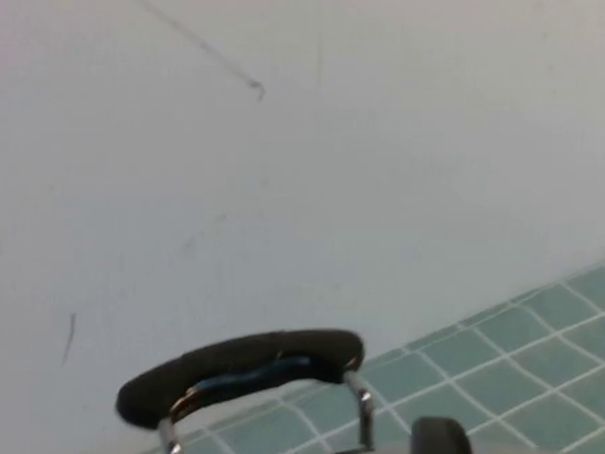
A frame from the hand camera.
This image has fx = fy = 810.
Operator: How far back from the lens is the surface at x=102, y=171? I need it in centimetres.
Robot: 39.5 centimetres from the camera.
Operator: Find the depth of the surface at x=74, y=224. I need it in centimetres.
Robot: I'd estimate 39.6 centimetres.
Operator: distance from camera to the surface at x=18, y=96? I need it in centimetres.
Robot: It's 36.3 centimetres away.
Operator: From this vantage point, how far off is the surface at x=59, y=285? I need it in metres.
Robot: Roughly 0.401 metres from the viewpoint.
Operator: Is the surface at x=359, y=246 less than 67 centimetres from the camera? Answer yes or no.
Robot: yes
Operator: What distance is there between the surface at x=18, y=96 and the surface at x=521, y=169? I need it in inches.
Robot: About 13.2 inches apart.
